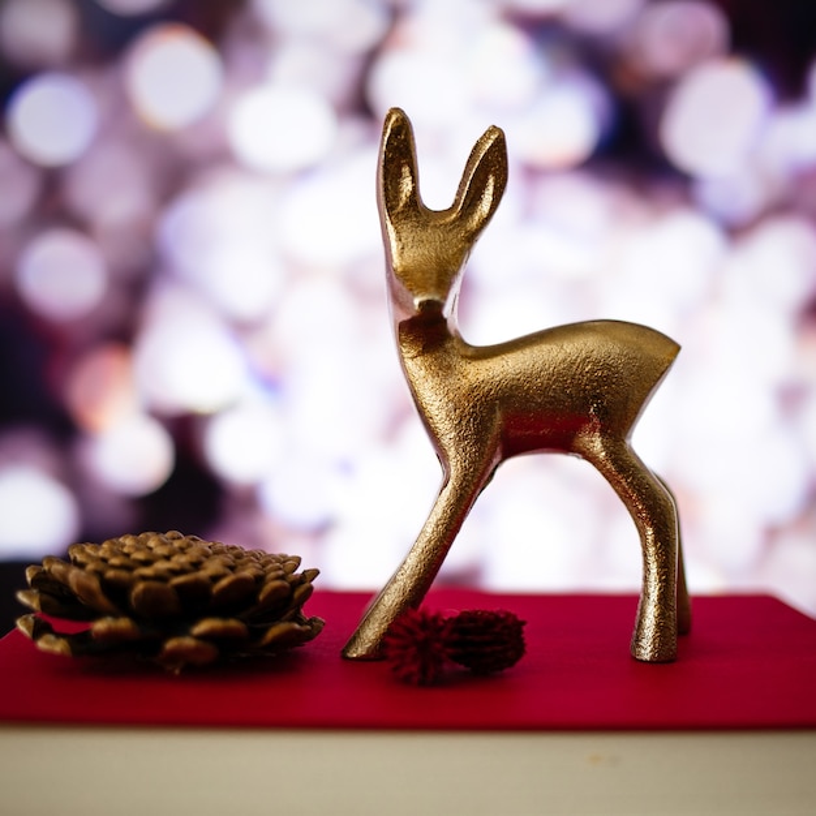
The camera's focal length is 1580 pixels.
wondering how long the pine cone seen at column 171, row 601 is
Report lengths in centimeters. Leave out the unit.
6.0
